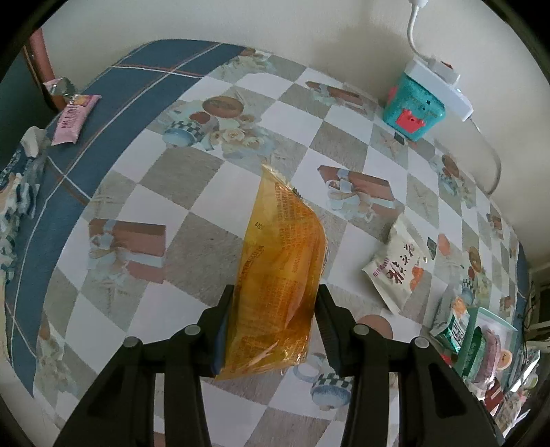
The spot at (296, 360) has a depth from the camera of 9 centimetres.
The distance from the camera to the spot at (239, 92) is 22 centimetres.
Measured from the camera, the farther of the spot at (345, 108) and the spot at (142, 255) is the spot at (345, 108).
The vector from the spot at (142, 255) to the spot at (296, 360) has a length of 14 centimetres.
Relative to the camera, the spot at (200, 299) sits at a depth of 15 centimetres.
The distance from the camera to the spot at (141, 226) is 16 centimetres.
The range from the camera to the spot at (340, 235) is 19 centimetres.
